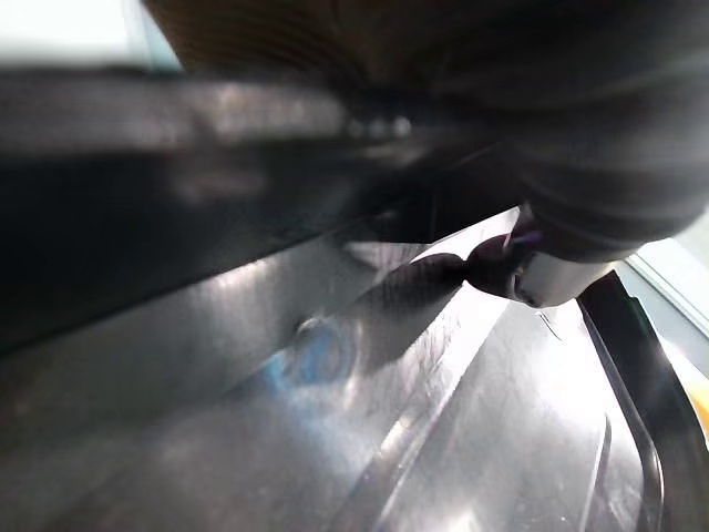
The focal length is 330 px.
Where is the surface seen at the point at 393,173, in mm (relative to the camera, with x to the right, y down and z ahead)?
(5, -17, 56)

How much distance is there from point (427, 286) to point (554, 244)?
0.040 metres

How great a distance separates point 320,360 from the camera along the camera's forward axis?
0.270ft

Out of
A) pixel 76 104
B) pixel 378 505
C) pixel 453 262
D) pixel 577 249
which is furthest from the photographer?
pixel 453 262

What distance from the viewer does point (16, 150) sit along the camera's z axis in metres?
0.030

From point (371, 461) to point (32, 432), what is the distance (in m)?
0.068

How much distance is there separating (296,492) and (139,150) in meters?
0.071

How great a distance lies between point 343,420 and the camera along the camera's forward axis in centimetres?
8.4

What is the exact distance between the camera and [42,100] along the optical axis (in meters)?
0.031

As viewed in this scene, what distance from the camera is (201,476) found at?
6.0 centimetres

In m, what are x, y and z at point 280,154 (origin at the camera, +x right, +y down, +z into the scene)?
(-0.011, -0.016, 0.045)

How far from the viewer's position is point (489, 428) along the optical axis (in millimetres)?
107

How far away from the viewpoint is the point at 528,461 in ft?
0.367

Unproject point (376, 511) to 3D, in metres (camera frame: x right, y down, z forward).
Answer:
(0.003, 0.058, 0.082)

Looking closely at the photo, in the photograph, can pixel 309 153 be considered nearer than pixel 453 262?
Yes

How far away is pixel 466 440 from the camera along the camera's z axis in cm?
10.0

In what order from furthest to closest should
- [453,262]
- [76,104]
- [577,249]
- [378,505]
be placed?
[453,262]
[378,505]
[577,249]
[76,104]

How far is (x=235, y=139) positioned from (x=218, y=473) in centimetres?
5.9

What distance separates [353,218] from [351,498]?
0.216 feet

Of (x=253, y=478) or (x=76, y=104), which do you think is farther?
(x=253, y=478)

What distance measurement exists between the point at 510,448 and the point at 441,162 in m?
0.098

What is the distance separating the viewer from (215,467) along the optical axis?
62mm

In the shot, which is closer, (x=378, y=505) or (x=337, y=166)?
(x=337, y=166)
